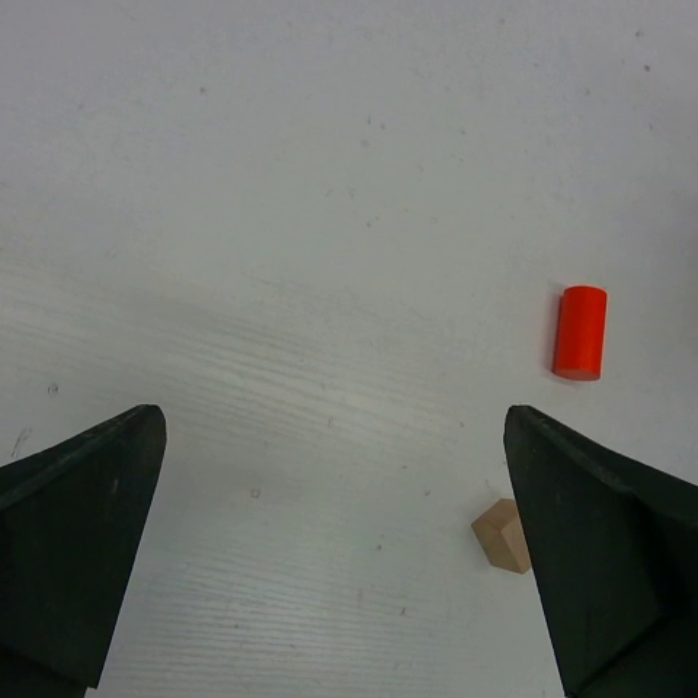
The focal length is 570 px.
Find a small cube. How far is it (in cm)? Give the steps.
Location: (498, 530)
Opposite edges: (491, 506), (509, 571)
Apparent size = √((509 − 491)² + (571 − 506)²) = 67 px
Real size ≈ 3.1 cm
Depth = focal length × real size / apparent size = 570 × 3.1 / 67 = 26.4 cm
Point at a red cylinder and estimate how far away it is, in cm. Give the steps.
Location: (580, 326)
Opposite edges: (576, 380), (586, 286)
Apparent size = √((586 − 576)² + (380 − 286)²) = 95 px
Real size ≈ 5.3 cm
Depth = focal length × real size / apparent size = 570 × 5.3 / 95 = 31.8 cm
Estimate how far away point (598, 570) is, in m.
0.093
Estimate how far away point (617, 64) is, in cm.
39.4
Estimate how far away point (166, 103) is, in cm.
25.6
